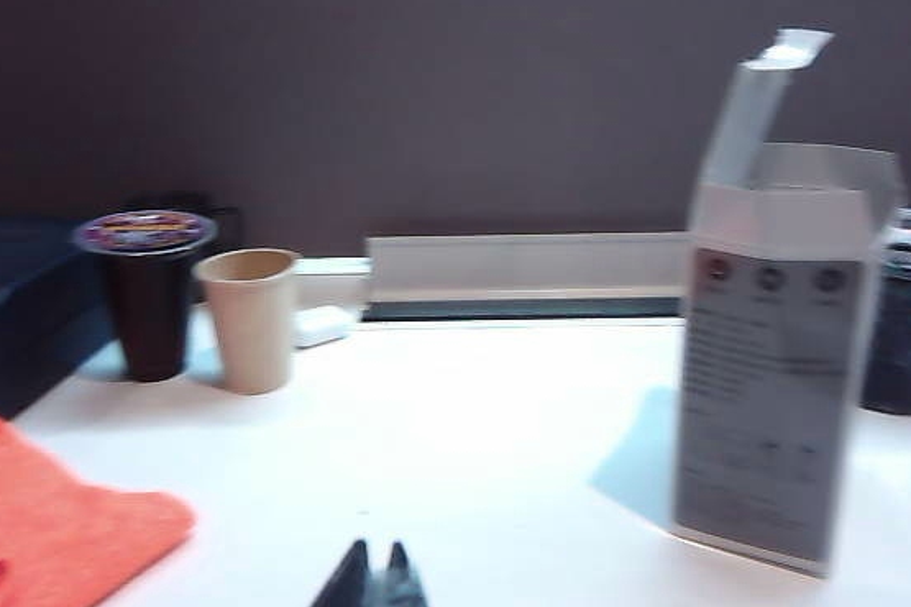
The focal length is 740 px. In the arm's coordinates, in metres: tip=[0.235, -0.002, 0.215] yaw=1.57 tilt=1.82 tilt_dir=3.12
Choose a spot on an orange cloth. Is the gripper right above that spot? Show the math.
Orange cloth: pixel (9, 533)
Going straight down, the gripper lands: below the image
Offset right in the image: about -0.231 m
Offset up in the image: about 0.262 m
Image right, in the arm's axes = (cos(yaw), sin(yaw)) = (cos(1.57), sin(1.57)) = (0.001, 1.000)
Image up, in the arm's axes = (-sin(yaw), cos(yaw)) = (-1.000, 0.001)
Move = offset right * image right + offset up * image up = -0.231 * (0.001, 1.000) + 0.262 * (-1.000, 0.001) = (-0.262, -0.231) m
Target = tip + move = (0.235, -0.002) + (-0.262, -0.231) = (-0.027, -0.233) m
Length of the move = sqrt((-0.262)^2 + (-0.231)^2) = 0.349 m
Lined up (within 0.02 m)? 0.349 >= 0.02, so no
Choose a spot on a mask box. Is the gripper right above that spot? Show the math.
Mask box: pixel (780, 351)
Going straight down, the gripper lands: below the image
Offset right in the image: about 0.154 m
Offset up in the image: about 0.235 m
Image right, in the arm's axes = (cos(yaw), sin(yaw)) = (cos(1.57), sin(1.57)) = (0.001, 1.000)
Image up, in the arm's axes = (-sin(yaw), cos(yaw)) = (-1.000, 0.001)
Move = offset right * image right + offset up * image up = 0.154 * (0.001, 1.000) + 0.235 * (-1.000, 0.001) = (-0.235, 0.154) m
Target = tip + move = (0.235, -0.002) + (-0.235, 0.154) = (0.000, 0.152) m
Length of the move = sqrt((-0.235)^2 + 0.154^2) = 0.281 m
Lined up (within 0.02 m)? 0.281 >= 0.02, so no
